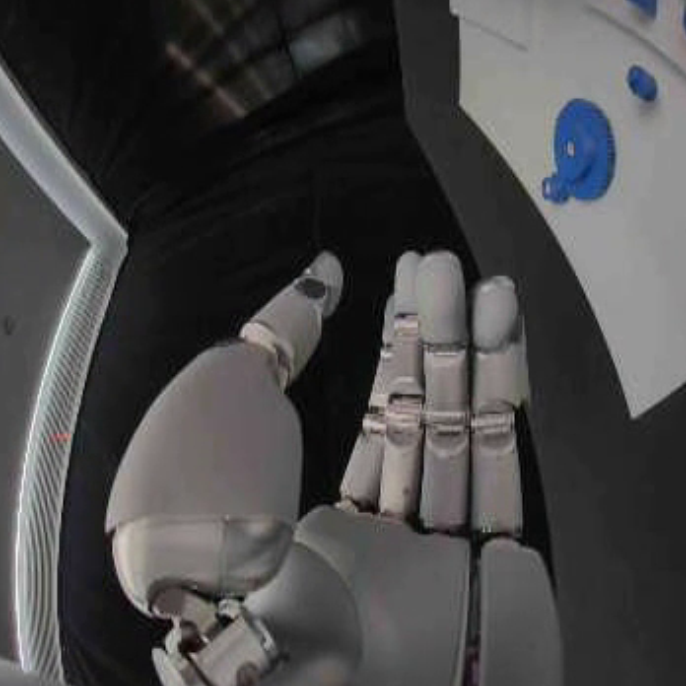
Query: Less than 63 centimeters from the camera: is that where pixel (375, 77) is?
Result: no
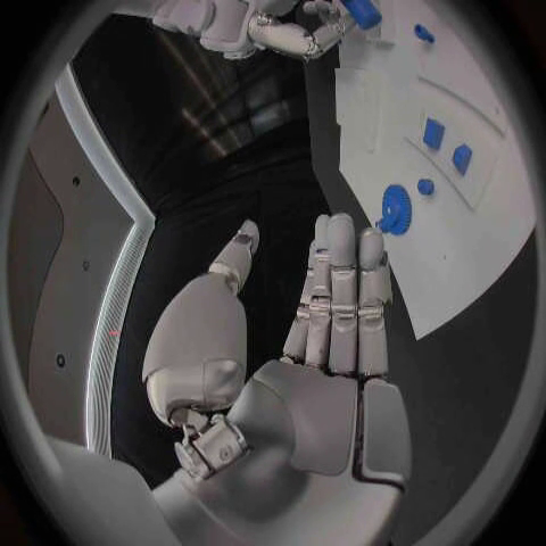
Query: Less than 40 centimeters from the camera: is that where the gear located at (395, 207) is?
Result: yes
